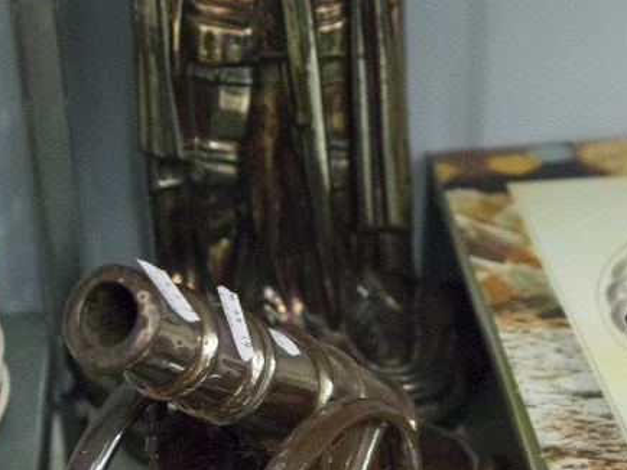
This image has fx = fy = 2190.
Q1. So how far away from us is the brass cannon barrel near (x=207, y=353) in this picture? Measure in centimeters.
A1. 86.9 centimeters

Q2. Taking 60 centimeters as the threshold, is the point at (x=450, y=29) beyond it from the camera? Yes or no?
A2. yes

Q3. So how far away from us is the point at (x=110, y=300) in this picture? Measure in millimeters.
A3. 873 millimeters

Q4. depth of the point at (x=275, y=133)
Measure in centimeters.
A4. 108.4 centimeters

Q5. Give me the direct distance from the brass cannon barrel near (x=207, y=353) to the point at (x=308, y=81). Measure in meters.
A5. 0.218 meters

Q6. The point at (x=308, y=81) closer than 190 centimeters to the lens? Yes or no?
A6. yes

